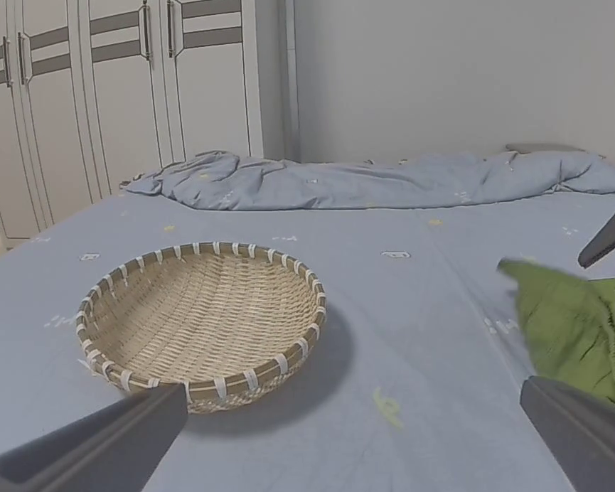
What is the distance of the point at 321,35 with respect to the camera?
1.668 m

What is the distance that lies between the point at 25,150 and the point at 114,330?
1.703 meters

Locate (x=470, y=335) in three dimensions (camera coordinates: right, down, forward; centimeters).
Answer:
(19.8, 11.4, 42.3)

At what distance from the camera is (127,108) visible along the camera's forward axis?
1424 millimetres

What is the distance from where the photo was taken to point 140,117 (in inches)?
56.56

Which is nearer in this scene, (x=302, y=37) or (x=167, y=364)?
(x=167, y=364)

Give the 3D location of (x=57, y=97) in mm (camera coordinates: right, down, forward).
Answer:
(-1146, -635, 1430)

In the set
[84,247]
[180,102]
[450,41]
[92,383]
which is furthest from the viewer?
[450,41]

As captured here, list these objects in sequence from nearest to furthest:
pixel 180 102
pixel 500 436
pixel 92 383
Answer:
pixel 500 436 < pixel 92 383 < pixel 180 102

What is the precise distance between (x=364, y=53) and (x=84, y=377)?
1.786 metres

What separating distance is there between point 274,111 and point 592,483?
1.710m

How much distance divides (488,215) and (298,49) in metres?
1.381

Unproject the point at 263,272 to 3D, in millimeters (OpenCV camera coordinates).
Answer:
(-62, 38, 521)

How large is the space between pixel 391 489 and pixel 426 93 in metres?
1.838

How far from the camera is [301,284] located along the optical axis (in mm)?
472

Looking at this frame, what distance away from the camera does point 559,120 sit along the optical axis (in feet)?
5.510

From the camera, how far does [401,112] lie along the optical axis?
1.779m

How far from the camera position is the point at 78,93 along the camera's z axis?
141.5 centimetres

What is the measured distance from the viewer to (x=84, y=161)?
1.545 meters

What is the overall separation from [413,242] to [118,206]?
878mm

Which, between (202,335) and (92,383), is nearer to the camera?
(92,383)

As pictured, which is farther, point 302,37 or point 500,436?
point 302,37

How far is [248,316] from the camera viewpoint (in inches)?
19.77
